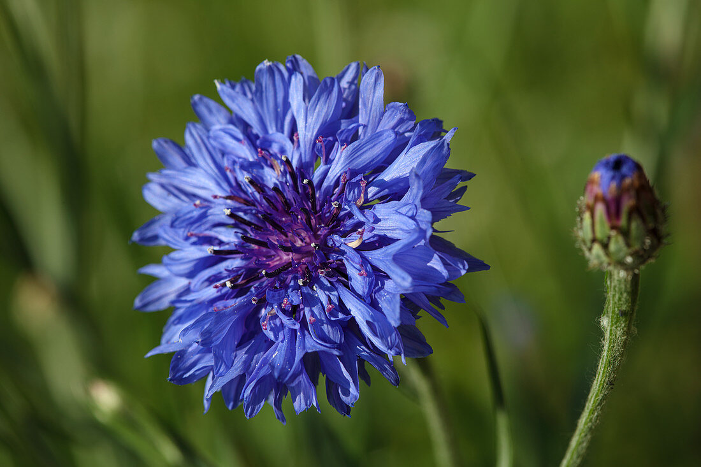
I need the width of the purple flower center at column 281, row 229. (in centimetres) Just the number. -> 1.8
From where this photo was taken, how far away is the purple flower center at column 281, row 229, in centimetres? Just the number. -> 11.9
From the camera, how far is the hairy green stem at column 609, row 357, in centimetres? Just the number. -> 10.2
